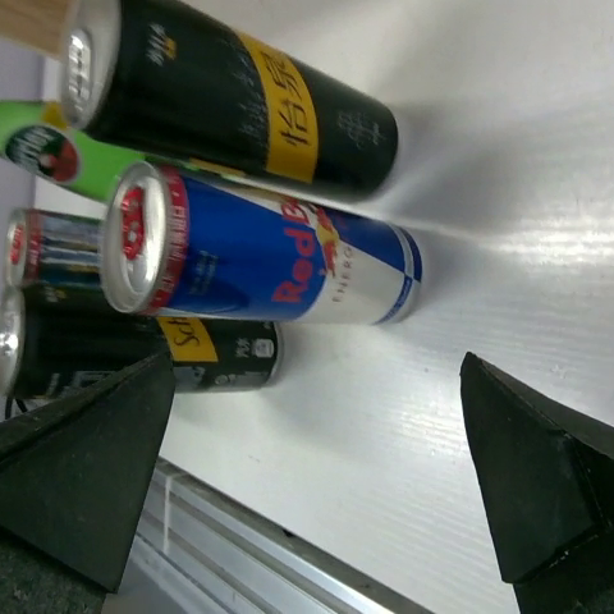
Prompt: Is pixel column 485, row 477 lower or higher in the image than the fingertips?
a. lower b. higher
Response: a

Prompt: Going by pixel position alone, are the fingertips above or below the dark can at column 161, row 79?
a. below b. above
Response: a

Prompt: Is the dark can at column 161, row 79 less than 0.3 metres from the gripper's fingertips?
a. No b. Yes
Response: b

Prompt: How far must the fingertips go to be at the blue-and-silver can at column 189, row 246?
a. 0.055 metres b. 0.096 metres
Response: a

